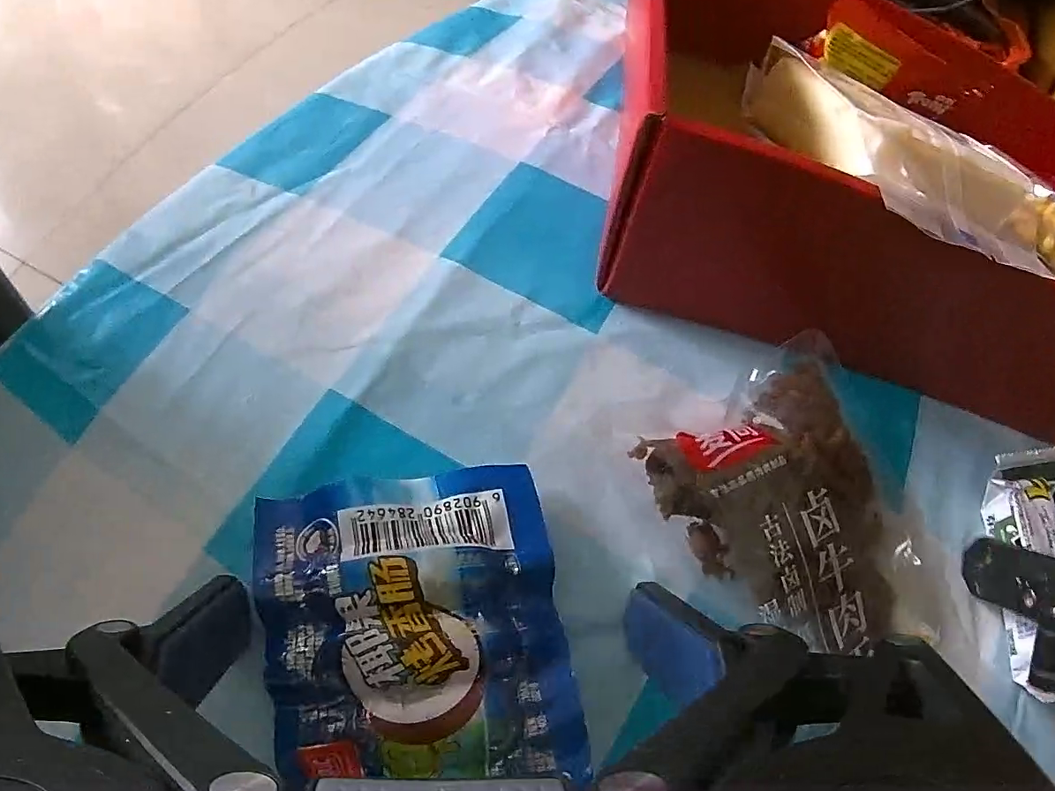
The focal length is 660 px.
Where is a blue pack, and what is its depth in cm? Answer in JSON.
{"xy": [416, 640], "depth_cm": 14.3}
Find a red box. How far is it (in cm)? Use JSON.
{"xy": [725, 229], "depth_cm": 15.6}
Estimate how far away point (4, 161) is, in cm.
65.3
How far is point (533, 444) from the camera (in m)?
0.174
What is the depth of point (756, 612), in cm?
14.8
